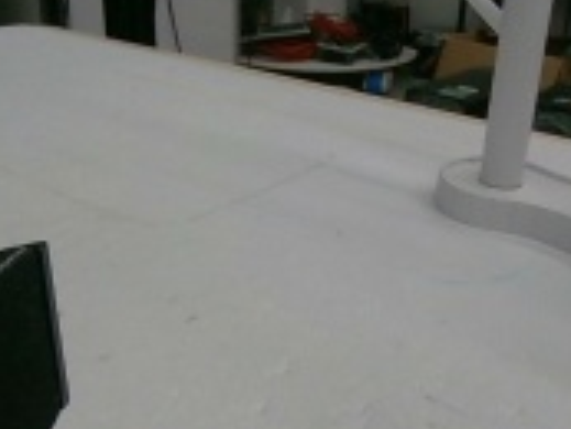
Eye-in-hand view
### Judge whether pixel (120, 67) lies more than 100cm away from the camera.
no

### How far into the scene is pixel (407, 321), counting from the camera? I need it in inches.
9.6

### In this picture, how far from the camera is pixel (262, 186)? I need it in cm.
35.5

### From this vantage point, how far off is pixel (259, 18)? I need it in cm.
320.0

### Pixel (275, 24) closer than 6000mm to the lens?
yes

